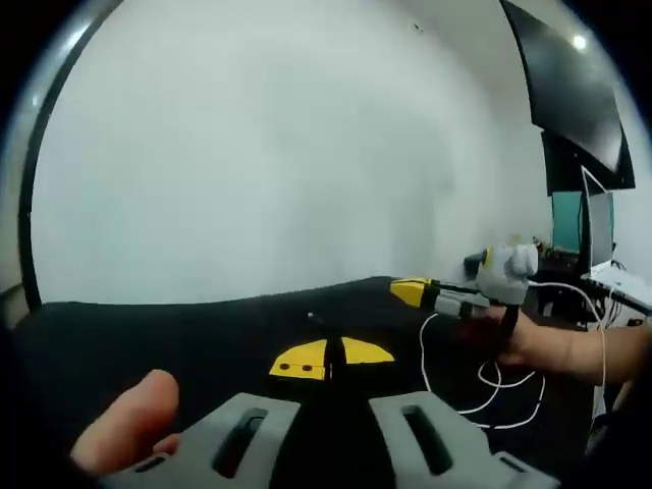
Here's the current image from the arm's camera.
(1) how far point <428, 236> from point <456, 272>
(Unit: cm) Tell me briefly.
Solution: Straight-line distance, point <428, 236> to point <456, 272>: 37.1 centimetres.
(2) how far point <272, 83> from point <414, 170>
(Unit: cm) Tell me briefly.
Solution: Straight-line distance, point <272, 83> to point <414, 170>: 58.2 centimetres.
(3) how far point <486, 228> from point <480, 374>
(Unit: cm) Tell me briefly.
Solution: Straight-line distance, point <486, 228> to point <480, 374>: 136.1 centimetres.
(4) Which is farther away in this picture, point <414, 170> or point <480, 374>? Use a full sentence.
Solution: Measured from the camera, the farther of point <414, 170> and point <480, 374> is point <414, 170>.
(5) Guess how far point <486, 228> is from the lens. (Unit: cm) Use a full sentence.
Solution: The estimated depth of point <486, 228> from the camera is 120.3 centimetres.
